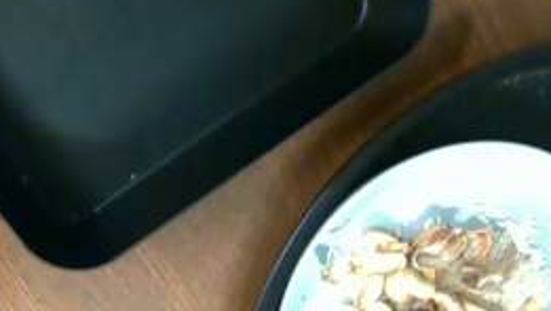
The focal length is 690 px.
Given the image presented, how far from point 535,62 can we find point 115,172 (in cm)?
20.0

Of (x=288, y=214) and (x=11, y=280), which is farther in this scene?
(x=288, y=214)

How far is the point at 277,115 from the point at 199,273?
0.273 feet

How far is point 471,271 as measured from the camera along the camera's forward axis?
0.336 meters

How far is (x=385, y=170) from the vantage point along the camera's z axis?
32.3 cm

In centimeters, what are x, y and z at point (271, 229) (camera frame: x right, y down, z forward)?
(-0.3, 3.5, 32.4)

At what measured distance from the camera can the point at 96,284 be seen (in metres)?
0.305

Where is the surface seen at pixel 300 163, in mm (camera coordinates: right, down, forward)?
(11, 4, 321)

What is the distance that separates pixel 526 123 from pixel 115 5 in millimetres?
204

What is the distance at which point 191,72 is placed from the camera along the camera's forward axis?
0.296 meters

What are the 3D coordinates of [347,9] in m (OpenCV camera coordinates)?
(0.031, -0.065, 0.310)

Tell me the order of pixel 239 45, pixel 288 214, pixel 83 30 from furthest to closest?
1. pixel 288 214
2. pixel 239 45
3. pixel 83 30

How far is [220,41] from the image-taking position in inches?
11.70

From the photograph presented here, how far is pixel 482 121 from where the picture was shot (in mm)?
339

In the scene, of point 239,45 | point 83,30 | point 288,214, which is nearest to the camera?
point 83,30

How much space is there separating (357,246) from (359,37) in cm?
9.7

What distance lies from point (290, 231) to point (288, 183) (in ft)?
0.077

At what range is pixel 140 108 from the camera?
11.55 inches

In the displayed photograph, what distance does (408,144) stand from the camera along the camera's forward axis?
0.325 m

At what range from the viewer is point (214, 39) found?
0.972 ft

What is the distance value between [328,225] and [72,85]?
0.127m

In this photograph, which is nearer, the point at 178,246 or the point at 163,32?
the point at 163,32
